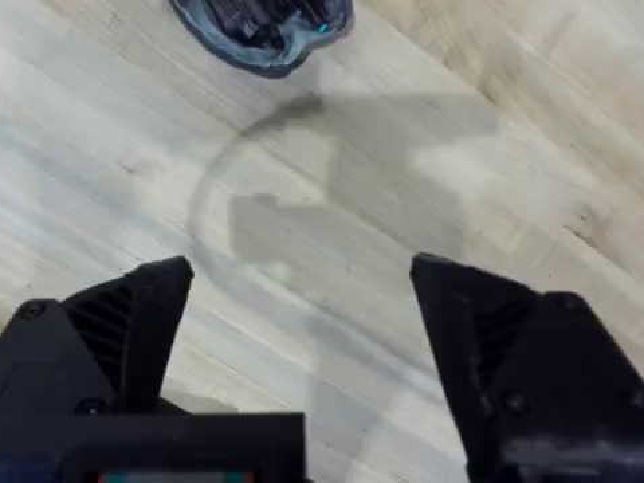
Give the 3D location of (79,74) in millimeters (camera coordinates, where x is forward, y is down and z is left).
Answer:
(373, -131, 190)

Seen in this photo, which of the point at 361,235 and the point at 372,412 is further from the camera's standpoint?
the point at 372,412

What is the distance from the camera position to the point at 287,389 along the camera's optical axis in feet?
1.508

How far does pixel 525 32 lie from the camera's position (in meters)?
0.389

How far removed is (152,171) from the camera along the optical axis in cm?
39.7

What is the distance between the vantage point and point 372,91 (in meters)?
0.393

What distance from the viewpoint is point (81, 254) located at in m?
0.412

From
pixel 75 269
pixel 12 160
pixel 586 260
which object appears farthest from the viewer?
pixel 586 260

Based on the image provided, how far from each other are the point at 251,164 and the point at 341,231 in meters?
0.095

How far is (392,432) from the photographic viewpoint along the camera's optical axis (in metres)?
0.479

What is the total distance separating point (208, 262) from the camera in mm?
421

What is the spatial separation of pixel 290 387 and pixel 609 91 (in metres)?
0.370

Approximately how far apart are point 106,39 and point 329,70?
0.174m

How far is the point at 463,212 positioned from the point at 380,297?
0.336 ft

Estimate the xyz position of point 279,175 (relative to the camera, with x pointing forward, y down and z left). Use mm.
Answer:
(405, -55, 35)

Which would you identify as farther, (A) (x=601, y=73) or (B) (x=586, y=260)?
(B) (x=586, y=260)

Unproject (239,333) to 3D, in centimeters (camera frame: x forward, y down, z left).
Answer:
(44.1, 8.3, 7.5)

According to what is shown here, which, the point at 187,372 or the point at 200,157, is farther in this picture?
the point at 187,372

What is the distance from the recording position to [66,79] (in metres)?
0.374

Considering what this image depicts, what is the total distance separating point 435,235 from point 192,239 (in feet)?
0.685

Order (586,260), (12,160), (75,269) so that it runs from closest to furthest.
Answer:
1. (12,160)
2. (75,269)
3. (586,260)

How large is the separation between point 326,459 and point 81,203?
331 mm

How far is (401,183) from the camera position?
414 mm
